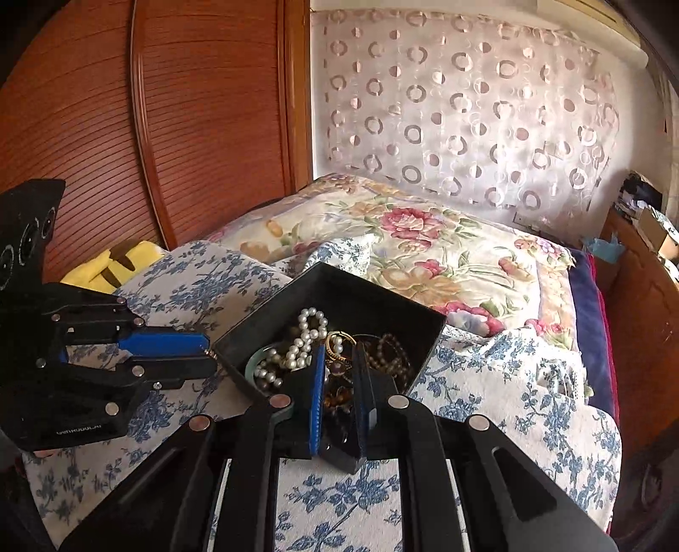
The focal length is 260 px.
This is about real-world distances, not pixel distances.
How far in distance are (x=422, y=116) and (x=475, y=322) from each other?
161.9 centimetres

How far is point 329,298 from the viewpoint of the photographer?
24.9cm

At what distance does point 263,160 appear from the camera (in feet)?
3.576

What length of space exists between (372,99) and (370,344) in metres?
2.029

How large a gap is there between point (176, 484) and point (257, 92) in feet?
4.144

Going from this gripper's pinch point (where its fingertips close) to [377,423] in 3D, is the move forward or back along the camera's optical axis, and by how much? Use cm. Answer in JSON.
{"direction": "back", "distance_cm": 5.4}

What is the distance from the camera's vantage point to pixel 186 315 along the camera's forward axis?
0.889ft

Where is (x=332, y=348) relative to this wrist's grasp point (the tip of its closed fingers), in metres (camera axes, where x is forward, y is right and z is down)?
(0.079, -0.006, 0.014)

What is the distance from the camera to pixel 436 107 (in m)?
1.417

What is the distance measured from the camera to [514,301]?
0.675 metres

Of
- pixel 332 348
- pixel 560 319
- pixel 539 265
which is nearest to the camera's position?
pixel 332 348

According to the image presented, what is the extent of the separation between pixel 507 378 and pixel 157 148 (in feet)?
3.393

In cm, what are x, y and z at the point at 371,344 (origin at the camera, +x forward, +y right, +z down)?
(22.6, 3.0, 5.1)

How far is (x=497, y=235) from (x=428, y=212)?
1.097 ft

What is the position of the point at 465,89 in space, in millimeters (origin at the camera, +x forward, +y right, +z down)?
(1231, 855, -1323)

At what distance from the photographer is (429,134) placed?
61.90 inches

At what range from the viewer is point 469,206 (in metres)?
1.726

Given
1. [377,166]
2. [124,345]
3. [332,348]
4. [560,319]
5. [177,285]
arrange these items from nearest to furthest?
[124,345], [332,348], [177,285], [560,319], [377,166]

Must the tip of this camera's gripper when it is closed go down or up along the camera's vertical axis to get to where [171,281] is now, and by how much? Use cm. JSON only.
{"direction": "up", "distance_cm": 4.4}

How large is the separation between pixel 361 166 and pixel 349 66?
0.883 metres

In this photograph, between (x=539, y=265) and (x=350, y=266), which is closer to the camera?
(x=350, y=266)

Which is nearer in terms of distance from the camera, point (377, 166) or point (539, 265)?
point (539, 265)

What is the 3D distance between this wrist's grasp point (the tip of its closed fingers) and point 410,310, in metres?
0.093

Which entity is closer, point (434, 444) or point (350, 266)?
point (434, 444)

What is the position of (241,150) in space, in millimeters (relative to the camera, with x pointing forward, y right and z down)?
(958, -416, -582)

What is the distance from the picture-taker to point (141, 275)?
0.336m

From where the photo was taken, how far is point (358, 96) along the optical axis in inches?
64.58
